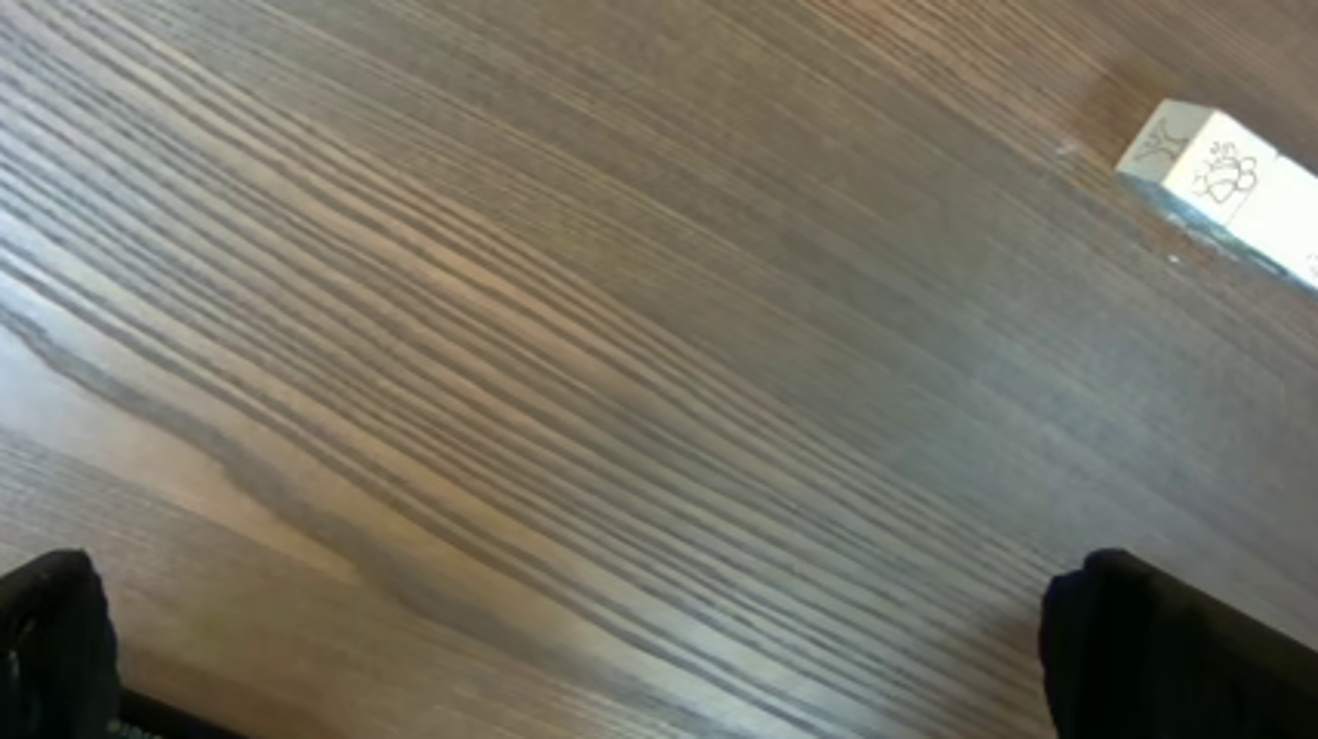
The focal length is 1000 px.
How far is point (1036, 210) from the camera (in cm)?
36.3
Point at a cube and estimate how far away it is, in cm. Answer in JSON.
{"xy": [1227, 186], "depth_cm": 33.4}
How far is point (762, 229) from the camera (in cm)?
35.5
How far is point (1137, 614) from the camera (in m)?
0.086
